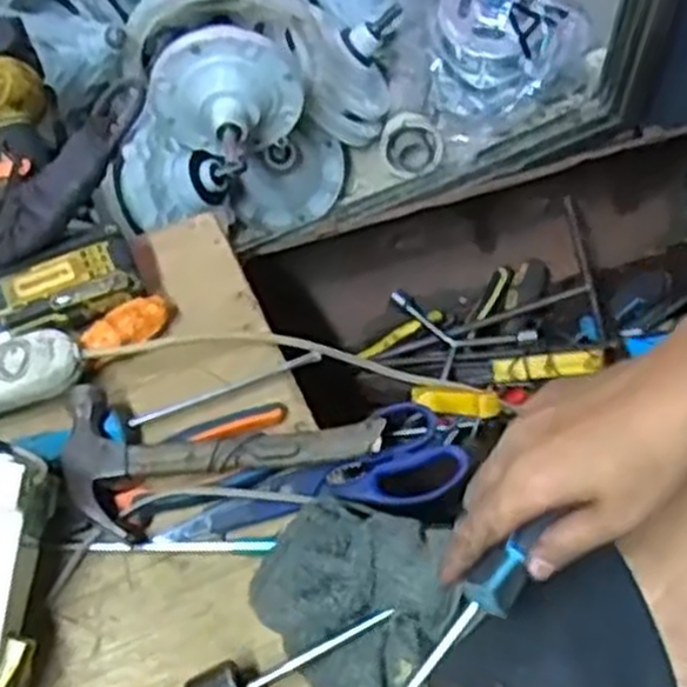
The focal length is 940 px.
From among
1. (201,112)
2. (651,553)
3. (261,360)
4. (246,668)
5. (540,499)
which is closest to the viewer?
(540,499)

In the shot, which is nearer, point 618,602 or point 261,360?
point 618,602

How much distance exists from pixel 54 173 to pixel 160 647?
0.314 m

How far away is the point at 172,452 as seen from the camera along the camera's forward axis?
599 millimetres

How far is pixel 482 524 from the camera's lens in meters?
0.428

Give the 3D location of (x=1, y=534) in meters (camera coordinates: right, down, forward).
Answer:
(-0.191, 0.107, 0.526)

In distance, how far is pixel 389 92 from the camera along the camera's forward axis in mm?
957

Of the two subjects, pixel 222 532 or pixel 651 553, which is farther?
pixel 222 532

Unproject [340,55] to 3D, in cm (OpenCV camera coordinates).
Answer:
(-0.2, -26.5, 90.3)

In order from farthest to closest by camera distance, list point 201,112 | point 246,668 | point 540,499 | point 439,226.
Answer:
1. point 439,226
2. point 201,112
3. point 246,668
4. point 540,499

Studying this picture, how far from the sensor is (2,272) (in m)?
0.641

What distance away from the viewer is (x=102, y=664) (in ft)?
1.876

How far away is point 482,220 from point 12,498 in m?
0.569

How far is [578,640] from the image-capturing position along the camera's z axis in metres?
0.492

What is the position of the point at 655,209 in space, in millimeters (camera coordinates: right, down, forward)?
(320, -136, 975)

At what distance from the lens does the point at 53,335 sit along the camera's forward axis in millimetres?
627

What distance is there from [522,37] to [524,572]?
2.039ft

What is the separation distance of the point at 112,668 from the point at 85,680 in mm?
17

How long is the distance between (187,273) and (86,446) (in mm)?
169

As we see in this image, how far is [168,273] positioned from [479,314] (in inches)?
13.57

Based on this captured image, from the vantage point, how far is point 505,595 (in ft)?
1.452

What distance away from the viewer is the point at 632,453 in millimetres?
394

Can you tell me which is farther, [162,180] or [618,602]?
[162,180]
